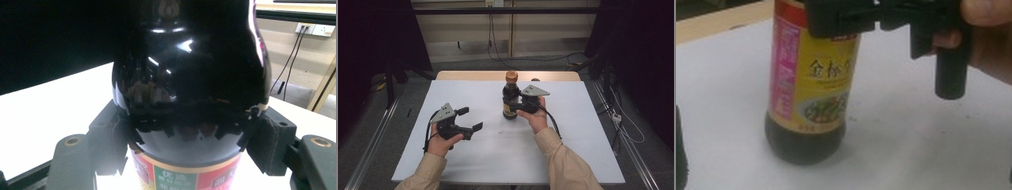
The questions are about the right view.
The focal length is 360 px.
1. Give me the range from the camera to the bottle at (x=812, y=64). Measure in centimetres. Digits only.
23.3
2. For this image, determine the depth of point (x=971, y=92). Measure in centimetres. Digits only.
43.4
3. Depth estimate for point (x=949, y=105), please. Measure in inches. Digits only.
15.8
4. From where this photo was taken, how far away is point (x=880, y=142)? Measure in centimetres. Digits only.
32.7
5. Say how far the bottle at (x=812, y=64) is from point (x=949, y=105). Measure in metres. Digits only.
0.217
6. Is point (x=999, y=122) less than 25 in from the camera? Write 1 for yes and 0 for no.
1
